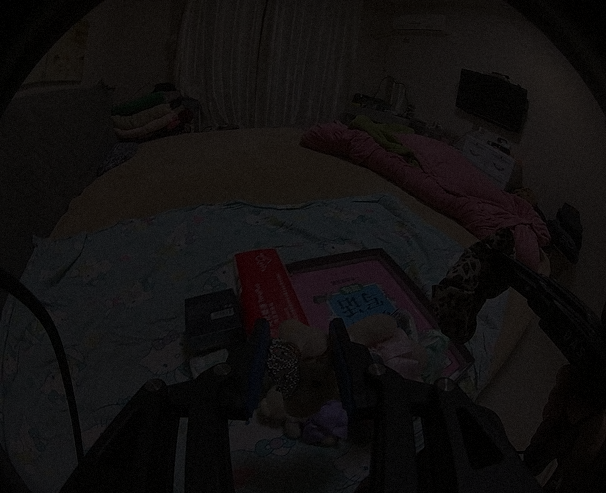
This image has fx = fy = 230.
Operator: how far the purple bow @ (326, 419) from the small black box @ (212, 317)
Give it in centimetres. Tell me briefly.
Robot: Around 18.6 centimetres.
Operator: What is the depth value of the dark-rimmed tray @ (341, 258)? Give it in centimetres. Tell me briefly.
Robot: Close to 44.8 centimetres.
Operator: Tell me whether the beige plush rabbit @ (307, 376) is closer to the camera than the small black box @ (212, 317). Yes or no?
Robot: Yes.
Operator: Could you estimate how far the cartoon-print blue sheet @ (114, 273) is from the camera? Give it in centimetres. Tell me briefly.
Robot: Looks like 37.5 centimetres.
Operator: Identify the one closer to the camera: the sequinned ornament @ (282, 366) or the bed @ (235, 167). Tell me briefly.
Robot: I'd say the sequinned ornament.
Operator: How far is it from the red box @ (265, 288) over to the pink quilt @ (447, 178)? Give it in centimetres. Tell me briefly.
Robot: Roughly 90.7 centimetres.
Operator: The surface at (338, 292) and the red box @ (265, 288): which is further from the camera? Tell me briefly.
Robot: The surface at (338, 292) is deeper.
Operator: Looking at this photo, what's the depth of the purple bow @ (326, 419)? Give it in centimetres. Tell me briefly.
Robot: Maybe 21.6 centimetres.
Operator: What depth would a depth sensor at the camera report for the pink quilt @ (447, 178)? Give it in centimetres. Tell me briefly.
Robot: Somewhere near 78.2 centimetres.
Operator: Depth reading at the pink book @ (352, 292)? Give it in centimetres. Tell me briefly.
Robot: It's 40.8 centimetres away.
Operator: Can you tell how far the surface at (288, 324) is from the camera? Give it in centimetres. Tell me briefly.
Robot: Its depth is about 13.8 centimetres.
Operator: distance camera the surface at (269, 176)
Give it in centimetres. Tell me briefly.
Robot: I'd estimate 78.8 centimetres.
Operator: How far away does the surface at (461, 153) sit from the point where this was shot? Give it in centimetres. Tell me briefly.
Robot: I'd say 158.4 centimetres.
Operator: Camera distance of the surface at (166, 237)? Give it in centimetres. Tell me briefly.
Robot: 47.6 centimetres or so.
